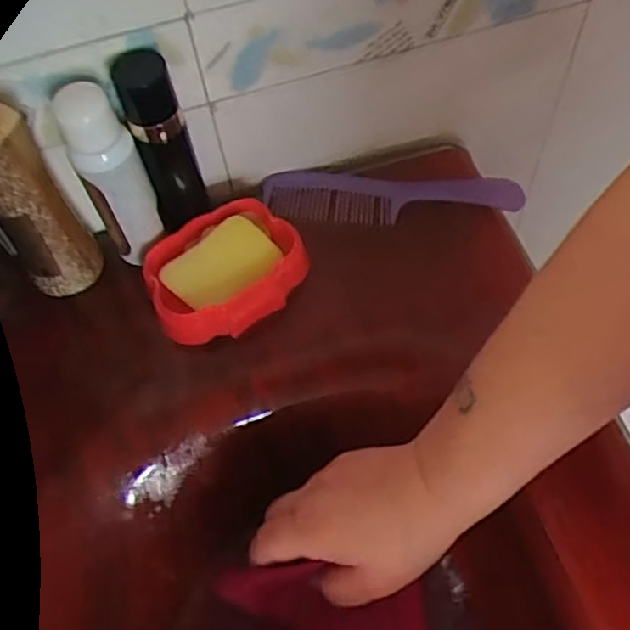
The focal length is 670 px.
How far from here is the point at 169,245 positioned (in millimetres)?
495

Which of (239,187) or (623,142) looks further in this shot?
(623,142)

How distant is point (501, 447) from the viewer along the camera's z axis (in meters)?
0.360

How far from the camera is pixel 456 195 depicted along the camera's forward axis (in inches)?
21.53

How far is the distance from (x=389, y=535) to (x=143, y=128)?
29.5 cm

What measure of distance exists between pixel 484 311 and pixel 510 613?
21.3 centimetres

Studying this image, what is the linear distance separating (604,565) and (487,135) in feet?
1.189

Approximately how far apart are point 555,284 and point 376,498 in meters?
0.156

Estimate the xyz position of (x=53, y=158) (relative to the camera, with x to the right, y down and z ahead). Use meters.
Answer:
(-0.182, -0.109, 0.470)

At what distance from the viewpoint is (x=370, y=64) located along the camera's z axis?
497 millimetres

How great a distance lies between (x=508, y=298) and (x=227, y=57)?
26.8 centimetres

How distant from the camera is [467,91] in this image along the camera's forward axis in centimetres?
55.3

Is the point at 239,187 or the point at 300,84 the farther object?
the point at 239,187

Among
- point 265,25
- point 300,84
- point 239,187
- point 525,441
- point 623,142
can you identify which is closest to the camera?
point 525,441

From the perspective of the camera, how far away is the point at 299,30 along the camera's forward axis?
1.514 ft

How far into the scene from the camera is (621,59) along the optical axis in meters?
0.568

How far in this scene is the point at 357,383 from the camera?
51.1 cm

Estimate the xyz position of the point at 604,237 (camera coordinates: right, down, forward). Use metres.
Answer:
(0.142, -0.038, 0.331)

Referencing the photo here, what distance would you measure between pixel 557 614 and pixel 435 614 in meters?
0.081

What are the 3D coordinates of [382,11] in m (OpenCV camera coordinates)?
(0.047, -0.210, 0.467)

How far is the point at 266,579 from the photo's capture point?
1.400 feet

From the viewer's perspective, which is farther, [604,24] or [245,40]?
[604,24]

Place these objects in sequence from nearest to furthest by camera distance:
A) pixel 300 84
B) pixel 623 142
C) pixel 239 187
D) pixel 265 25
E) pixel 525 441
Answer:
pixel 525 441
pixel 265 25
pixel 300 84
pixel 239 187
pixel 623 142
